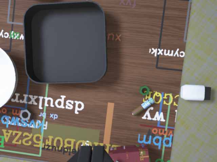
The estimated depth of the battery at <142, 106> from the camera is 32.4 cm.
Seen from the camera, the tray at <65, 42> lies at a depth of 33.6 cm.
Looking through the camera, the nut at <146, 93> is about 32.5 cm away.
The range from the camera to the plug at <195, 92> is 31.3 cm.
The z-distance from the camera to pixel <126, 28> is 33.1 cm.
